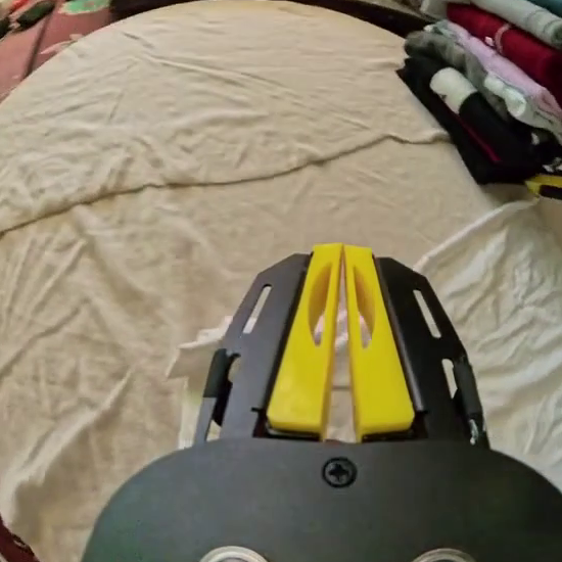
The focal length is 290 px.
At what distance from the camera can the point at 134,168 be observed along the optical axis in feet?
0.81

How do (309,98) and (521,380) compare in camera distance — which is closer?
(521,380)

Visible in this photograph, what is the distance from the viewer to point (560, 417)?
0.829 feet

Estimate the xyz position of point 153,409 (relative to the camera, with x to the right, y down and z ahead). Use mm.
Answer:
(-95, 92, 191)

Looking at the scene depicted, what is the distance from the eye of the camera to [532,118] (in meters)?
0.25

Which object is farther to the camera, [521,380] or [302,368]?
[521,380]

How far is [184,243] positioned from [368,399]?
209 millimetres

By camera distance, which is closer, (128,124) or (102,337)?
(102,337)

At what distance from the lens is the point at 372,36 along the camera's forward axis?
485mm

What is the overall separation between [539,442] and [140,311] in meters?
0.47

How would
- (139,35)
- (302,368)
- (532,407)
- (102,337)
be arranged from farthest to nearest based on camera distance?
1. (139,35)
2. (532,407)
3. (102,337)
4. (302,368)

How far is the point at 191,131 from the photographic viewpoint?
277mm

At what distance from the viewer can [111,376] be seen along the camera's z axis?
0.632 feet

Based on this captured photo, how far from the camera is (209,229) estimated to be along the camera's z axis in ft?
0.81

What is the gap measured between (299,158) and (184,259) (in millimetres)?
164

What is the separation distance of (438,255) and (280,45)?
0.42 metres

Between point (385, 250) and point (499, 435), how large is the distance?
0.25 m

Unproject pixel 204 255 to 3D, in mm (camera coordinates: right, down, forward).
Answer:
(-64, -20, 238)

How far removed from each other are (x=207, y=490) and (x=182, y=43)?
0.50 m

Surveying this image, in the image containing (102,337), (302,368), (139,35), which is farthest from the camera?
(139,35)

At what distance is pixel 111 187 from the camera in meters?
0.24

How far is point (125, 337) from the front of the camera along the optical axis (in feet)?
0.67

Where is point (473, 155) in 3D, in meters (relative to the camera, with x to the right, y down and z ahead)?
(0.301, -0.199, 0.357)
